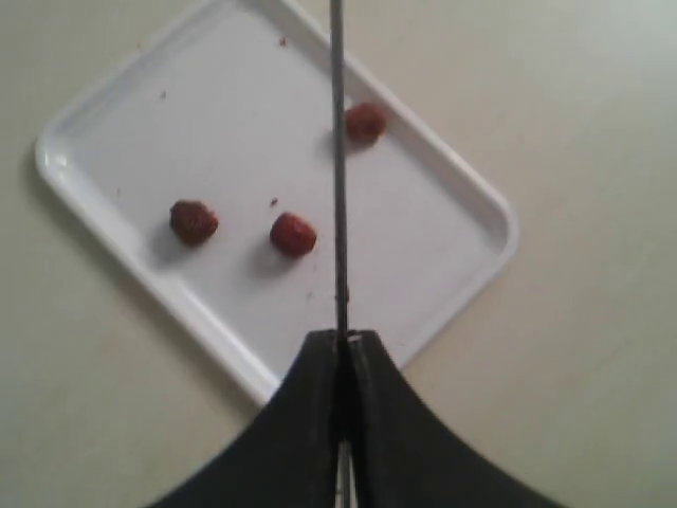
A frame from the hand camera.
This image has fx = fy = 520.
Prompt: Find the distance between the spot at pixel column 638, row 142 and the camera. Tell me briefly.
Response: Its depth is about 33.6 cm.

Prompt: How far off is the spot at pixel column 252, row 291 from whoever took this picture? Tell me briefly.
Response: It's roughly 31.2 cm from the lens.

Prompt: How far away from the viewer does the spot at pixel column 397, row 61 sit? Tell me briefly.
Response: Close to 33.5 cm.

Prompt: Between the spot at pixel column 211, row 120 and the spot at pixel column 252, row 291, what's the distance? Tell me briefly.
Response: The distance is about 11.0 cm.

Prompt: I'd like the distance from the camera to the spot at pixel column 497, row 351. Tell me briefly.
Response: Its depth is about 31.4 cm.

Prompt: Work out how far the spot at pixel column 469, row 323 is from the camera's viewpoint. Tell me briefly.
Response: Looks like 31.6 cm.

Prompt: At what distance from the camera does the spot at pixel column 65, row 15 appear? Tell me briefly.
Response: About 33.8 cm.

Prompt: Depth reading at the spot at pixel column 211, row 120? Tell me briefly.
Response: Roughly 32.6 cm from the viewpoint.

